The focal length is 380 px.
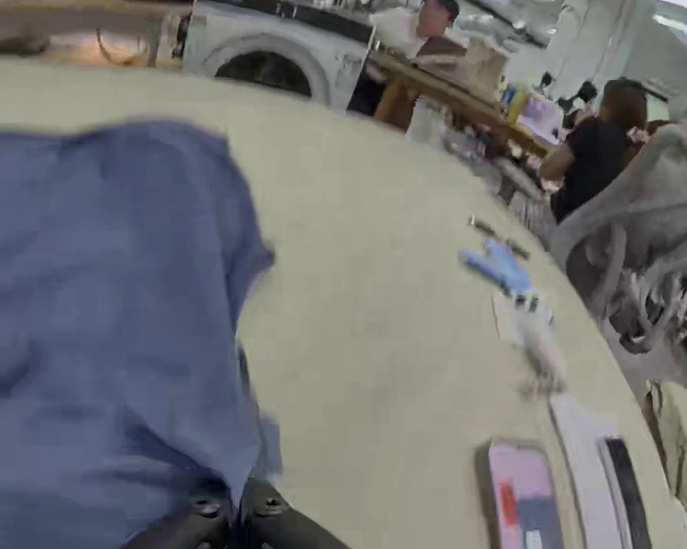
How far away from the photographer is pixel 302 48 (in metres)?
1.13

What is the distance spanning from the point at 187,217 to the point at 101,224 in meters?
0.07

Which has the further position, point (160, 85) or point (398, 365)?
point (160, 85)

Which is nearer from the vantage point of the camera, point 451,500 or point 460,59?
point 451,500

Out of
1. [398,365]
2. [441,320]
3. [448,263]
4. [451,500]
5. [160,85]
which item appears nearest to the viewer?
[451,500]

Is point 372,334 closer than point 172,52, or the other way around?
point 372,334

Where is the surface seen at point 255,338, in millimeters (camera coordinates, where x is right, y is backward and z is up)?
(-61, -259, -45)

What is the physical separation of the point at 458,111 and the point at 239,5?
0.82m

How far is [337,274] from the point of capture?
36.0 cm

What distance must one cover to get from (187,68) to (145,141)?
1.00 m

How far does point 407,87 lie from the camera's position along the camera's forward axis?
1.25 meters

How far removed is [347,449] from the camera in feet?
0.73

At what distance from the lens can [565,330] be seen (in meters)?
0.52

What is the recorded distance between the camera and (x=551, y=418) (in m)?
0.34

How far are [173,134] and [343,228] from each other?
0.699 ft

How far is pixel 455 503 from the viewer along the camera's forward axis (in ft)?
0.74

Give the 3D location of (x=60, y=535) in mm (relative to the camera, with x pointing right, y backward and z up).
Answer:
(-114, -105, -113)

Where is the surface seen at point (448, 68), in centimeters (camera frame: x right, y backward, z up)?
(41.6, -125.2, 73.0)

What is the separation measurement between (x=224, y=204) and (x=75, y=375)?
0.691 feet

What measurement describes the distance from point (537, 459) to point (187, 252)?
337 millimetres

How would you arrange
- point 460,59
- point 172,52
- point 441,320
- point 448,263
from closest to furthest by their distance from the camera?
point 441,320 < point 448,263 < point 172,52 < point 460,59

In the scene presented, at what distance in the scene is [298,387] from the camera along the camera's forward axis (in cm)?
24.4

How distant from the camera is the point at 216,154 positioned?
0.38m
